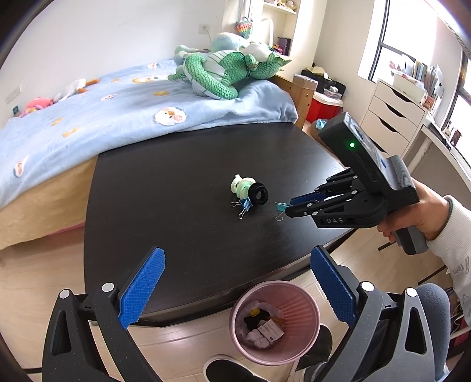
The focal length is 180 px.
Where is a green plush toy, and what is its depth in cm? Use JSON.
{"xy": [213, 75], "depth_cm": 46.2}
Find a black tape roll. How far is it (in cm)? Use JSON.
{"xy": [257, 189], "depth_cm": 28.6}
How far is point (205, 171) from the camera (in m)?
0.342
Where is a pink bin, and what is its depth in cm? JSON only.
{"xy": [300, 309], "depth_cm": 39.6}
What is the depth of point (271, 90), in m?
0.529
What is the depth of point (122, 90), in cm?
63.4
